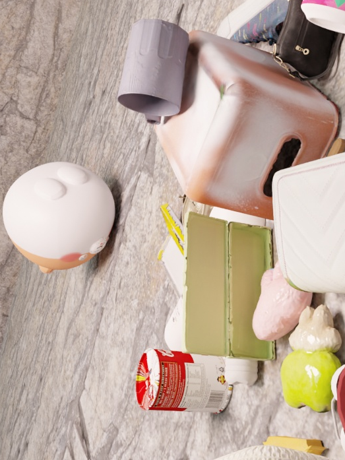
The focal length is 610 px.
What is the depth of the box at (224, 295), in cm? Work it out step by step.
Edges: (230, 222), (229, 357)
True span ≈ 17.7 cm
Span in the image = √((230 − 229)² + (357 − 222)²) = 135 px
Depth = focal length × true span ÷ span in the image = 610 × 17.7 ÷ 135 = 80.0 cm
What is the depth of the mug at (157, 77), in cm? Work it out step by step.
Edges: (167, 21), (148, 121)
True span ≈ 13.8 cm
Span in the image = √((167 − 148)² + (121 − 21)²) = 102 px
Depth = focal length × true span ÷ span in the image = 610 × 13.8 ÷ 102 = 82.5 cm
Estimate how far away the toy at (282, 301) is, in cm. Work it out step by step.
Edges: (278, 262), (260, 339)
True span ≈ 10.0 cm
Span in the image = √((278 − 260)² + (339 − 262)²) = 79 px
Depth = focal length × true span ÷ span in the image = 610 × 10.0 ÷ 79 = 77.2 cm
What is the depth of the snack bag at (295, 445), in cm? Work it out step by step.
Edges: (267, 438), (325, 449)
True span ≈ 6.9 cm
Span in the image = √((325 − 267)² + (449 − 438)²) = 59 px
Depth = focal length × true span ÷ span in the image = 610 × 6.9 ÷ 59 = 71.3 cm
